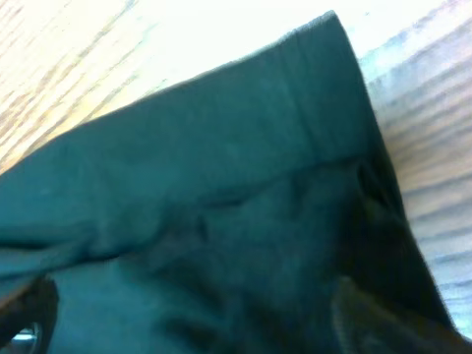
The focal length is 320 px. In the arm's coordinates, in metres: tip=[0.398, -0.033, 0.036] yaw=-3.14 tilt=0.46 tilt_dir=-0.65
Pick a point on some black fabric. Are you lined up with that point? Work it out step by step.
Black fabric: at (194, 211)
Going straight down, the gripper lands at: (231, 244)
Error right in the picture ~ -0.017 m
Error up in the picture ~ 0.012 m
Picture right, in the arm's axes = (cos(yaw), sin(yaw)) = (cos(-3.14), sin(-3.14)) = (-1.000, -0.002)
Picture up, in the arm's axes = (-sin(yaw), cos(yaw)) = (0.002, -1.000)
Move = error right * picture right + error up * picture up = -0.017 * (-1.000, -0.002) + 0.012 * (0.002, -1.000) = (0.017, -0.012) m
New position = tip + move = (0.398, -0.033) + (0.017, -0.012) = (0.415, -0.045) m
Distance to move = sqrt(0.017**2 + (-0.012)**2) = 0.021 m
Lined up (within 0.02 m)? 0.021 >= 0.02, so no
